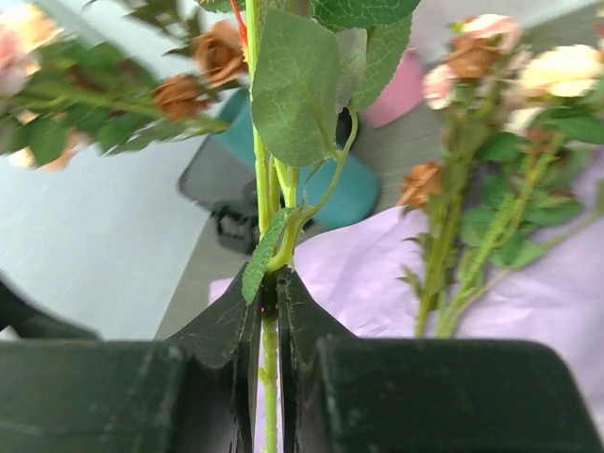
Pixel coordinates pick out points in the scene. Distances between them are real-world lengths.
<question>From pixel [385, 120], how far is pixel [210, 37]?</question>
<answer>34.1 cm</answer>
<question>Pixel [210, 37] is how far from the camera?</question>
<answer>31.3 cm</answer>
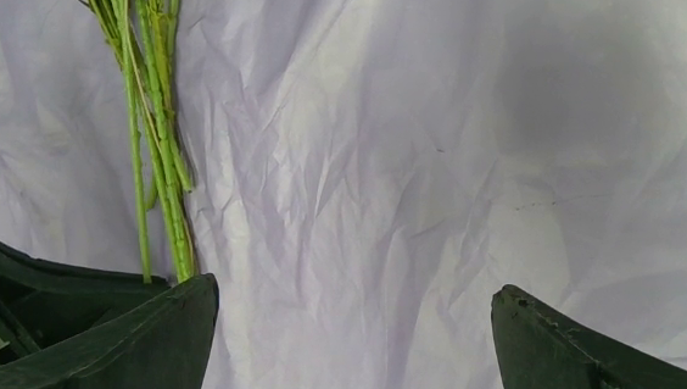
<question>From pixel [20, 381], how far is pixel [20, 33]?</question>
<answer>37.5 cm</answer>
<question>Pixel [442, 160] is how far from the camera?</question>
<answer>20.7 cm</answer>
